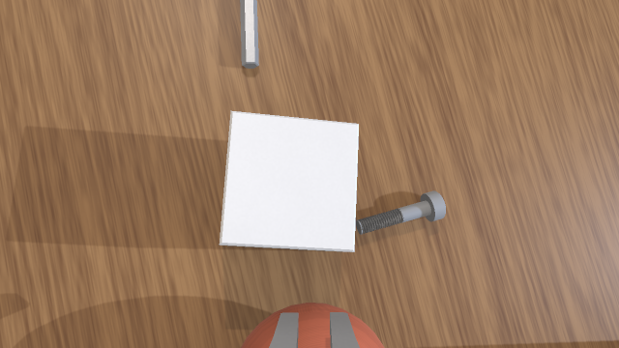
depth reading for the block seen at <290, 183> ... 113 millimetres
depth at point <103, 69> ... 142 millimetres
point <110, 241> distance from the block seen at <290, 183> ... 61 millimetres
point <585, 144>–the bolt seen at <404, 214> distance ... 79 millimetres
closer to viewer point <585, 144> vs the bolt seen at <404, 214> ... the bolt seen at <404, 214>
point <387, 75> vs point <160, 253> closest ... point <160, 253>
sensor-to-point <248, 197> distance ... 110 millimetres
